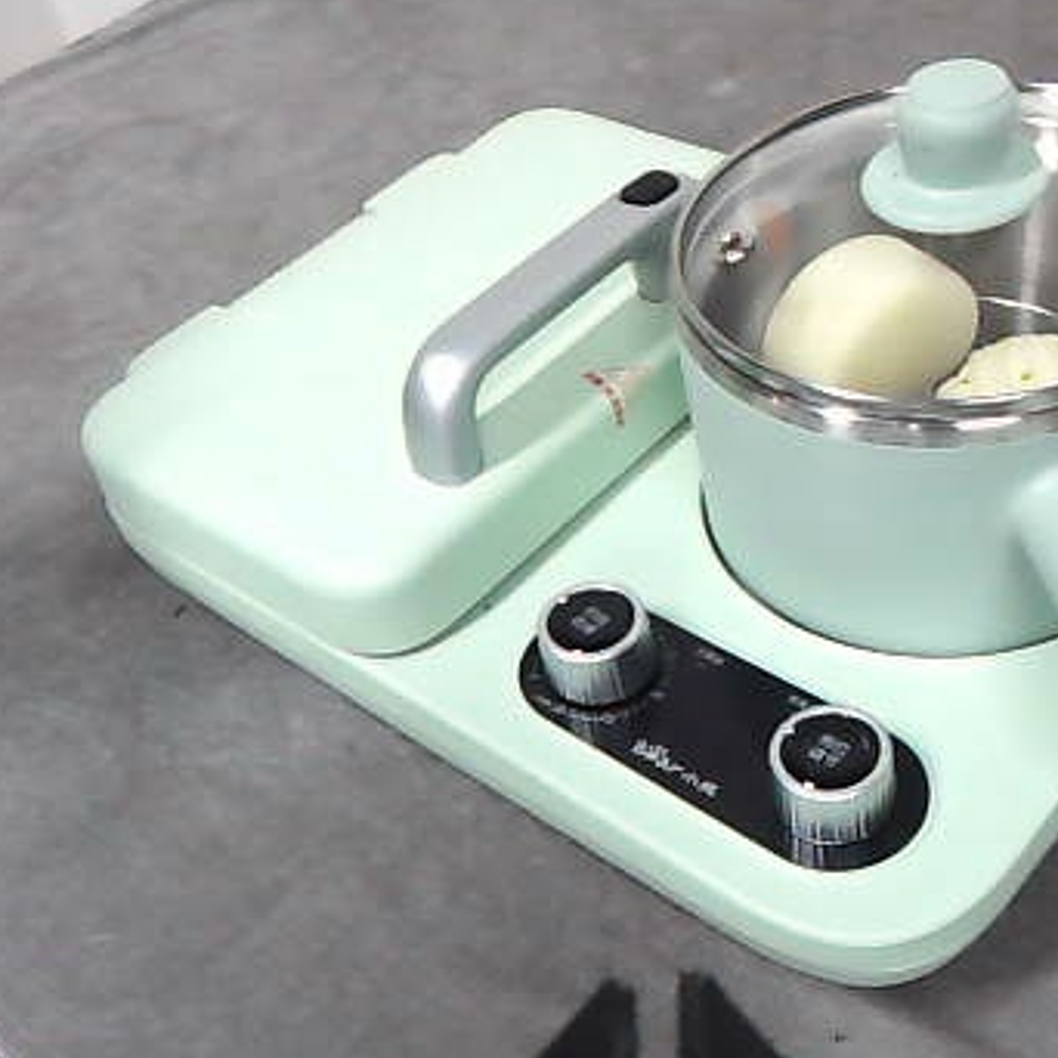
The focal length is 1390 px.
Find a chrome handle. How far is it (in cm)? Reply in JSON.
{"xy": [515, 320], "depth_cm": 42.6}
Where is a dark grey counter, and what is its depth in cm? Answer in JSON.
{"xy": [7, 663], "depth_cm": 53.6}
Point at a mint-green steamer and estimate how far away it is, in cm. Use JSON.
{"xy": [954, 496], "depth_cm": 35.8}
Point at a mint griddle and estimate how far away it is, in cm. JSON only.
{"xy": [363, 419], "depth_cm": 46.0}
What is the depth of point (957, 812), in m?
0.372
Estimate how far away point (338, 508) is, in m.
0.435
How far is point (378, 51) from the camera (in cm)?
83.9
